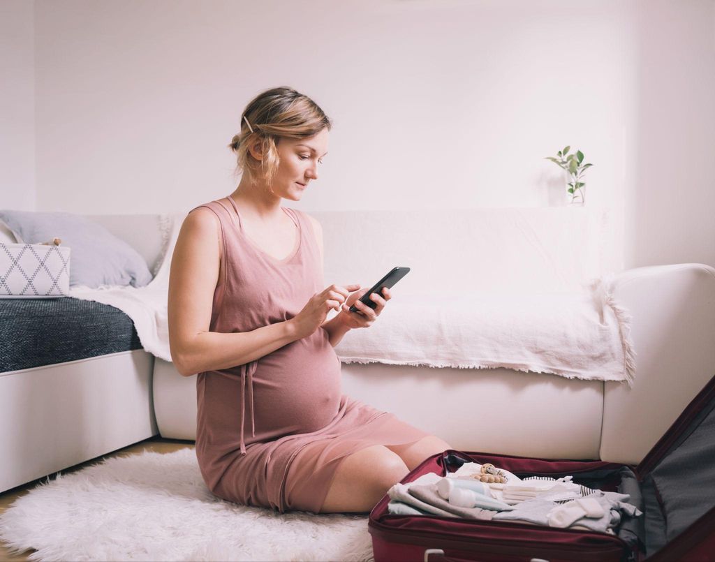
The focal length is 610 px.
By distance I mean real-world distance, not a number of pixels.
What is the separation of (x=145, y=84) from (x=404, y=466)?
277cm

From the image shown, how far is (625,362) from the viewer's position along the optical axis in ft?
5.46

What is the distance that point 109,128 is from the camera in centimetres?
334

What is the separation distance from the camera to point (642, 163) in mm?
2660

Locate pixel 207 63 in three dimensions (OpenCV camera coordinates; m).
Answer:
(-0.78, -1.14, 3.18)

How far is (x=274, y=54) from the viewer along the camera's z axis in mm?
3082

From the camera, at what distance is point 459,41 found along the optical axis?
2.85m

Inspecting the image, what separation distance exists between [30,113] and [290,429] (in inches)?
117

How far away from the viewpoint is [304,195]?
302cm

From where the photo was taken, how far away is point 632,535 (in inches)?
39.6

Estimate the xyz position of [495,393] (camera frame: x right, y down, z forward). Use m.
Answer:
(0.40, 0.32, 1.75)

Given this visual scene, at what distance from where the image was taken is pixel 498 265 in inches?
96.6

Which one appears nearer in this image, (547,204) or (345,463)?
(345,463)

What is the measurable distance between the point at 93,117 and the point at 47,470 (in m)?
2.35

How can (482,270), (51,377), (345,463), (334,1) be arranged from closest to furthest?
(345,463), (51,377), (482,270), (334,1)

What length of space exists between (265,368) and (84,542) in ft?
1.56

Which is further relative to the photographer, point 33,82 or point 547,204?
point 33,82

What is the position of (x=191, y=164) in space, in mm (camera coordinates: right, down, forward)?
(-872, -613, 3193)

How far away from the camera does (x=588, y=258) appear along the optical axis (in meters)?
2.41

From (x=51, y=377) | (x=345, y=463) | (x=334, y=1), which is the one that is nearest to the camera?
(x=345, y=463)

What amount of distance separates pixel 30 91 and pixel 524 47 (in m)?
2.69

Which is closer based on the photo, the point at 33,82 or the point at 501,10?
the point at 501,10

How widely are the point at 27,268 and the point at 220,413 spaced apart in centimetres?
78
